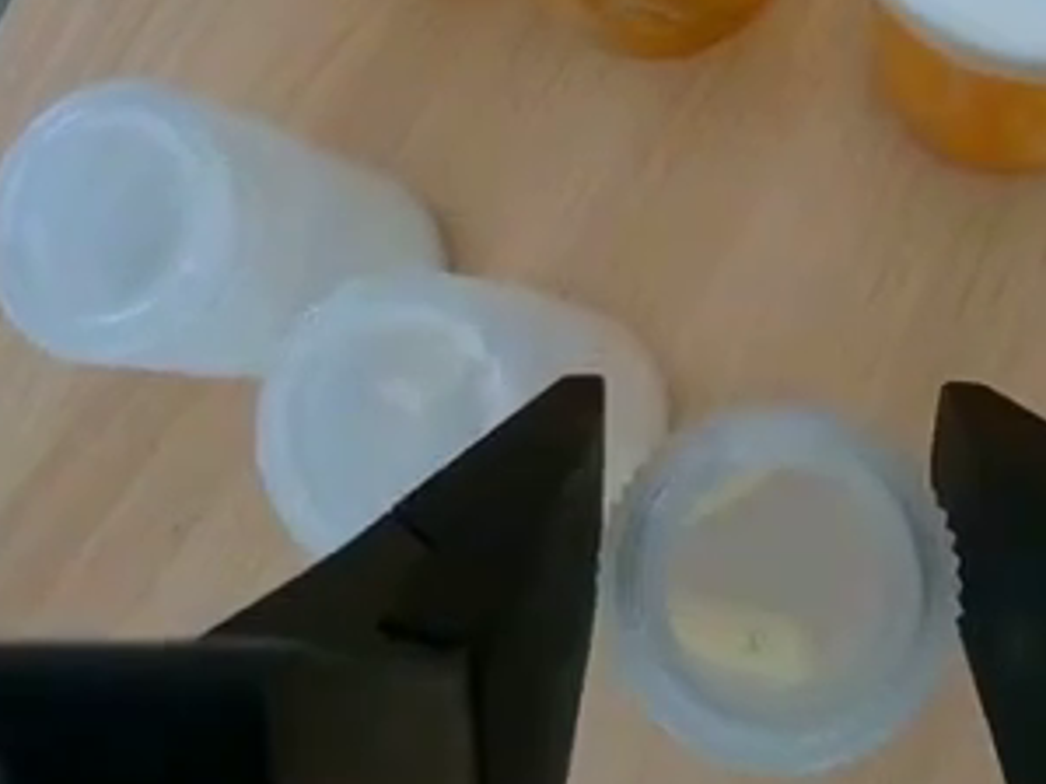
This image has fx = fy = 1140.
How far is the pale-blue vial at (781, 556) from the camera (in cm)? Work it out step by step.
Actual span: about 3.0 cm
Endpoints: (781, 414), (781, 771)
Apparent span = 771 - 414 = 357 px
Distance from the camera = focal length * actual span / apparent span = 1140 * 3.0 / 357 = 9.6 cm
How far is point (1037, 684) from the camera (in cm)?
8.1
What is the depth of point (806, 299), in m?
0.17
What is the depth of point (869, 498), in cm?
9.7
